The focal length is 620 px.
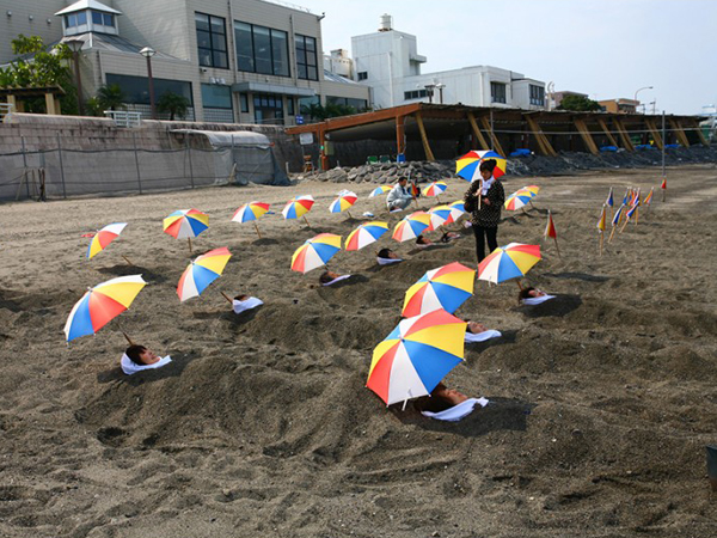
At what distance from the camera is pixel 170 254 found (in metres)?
11.7

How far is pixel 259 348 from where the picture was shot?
6.82 metres

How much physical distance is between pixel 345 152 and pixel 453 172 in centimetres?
1236

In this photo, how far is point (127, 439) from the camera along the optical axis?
5.11 m

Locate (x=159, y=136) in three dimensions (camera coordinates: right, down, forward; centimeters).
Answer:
(-1027, -681, 3173)

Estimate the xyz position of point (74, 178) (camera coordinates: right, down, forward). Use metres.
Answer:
(-10.98, -3.49, 23.80)

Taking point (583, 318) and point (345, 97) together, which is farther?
point (345, 97)

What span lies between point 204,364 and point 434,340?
8.37 ft

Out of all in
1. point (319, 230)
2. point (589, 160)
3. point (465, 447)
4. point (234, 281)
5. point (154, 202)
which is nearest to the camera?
point (465, 447)

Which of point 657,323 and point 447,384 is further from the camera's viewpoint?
point 657,323

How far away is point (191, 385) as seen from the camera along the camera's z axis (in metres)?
5.83

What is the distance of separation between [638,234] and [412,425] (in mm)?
9534

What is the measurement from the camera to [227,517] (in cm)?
371

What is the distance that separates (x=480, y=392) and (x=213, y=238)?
9.00 meters

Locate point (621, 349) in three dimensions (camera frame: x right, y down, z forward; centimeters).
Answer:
(267, 82, 623)

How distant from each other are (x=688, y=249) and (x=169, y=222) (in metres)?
9.37

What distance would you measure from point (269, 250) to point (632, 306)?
274 inches

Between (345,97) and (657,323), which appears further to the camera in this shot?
(345,97)

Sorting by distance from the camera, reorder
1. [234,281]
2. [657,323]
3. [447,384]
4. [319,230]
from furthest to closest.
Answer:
[319,230], [234,281], [657,323], [447,384]

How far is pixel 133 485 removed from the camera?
164 inches

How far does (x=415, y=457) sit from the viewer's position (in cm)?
440

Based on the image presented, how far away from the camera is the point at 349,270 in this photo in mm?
10969

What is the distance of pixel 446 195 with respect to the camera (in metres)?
20.9
